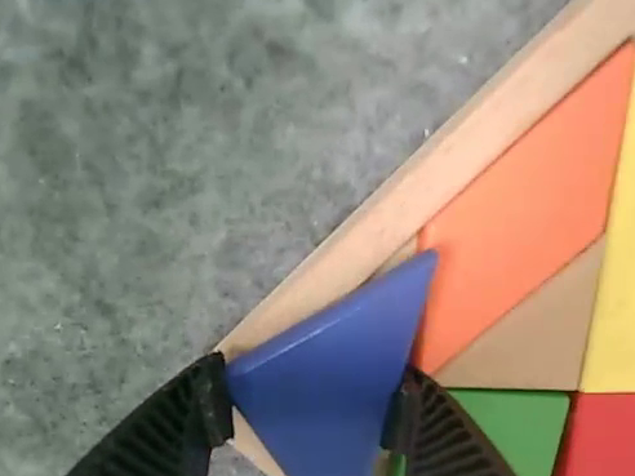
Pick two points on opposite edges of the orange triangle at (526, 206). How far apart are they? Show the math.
Real size ≈ 2.5 cm
Endpoints: (490, 166), (572, 257)
Apparent size = √((572 - 490)² + (257 - 166)²) = 122 px
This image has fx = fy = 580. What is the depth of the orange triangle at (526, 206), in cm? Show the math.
Distance from the camera = focal length · real size / apparent size = 580 · 2.5 / 122 = 11.9 cm
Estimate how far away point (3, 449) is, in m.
0.14
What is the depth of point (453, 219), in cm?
11.3
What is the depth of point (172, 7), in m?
0.11
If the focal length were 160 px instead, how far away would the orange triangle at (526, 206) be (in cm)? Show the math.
Distance from the camera = focal length · real size / apparent size = 160 · 2.5 / 122 = 3.3 cm
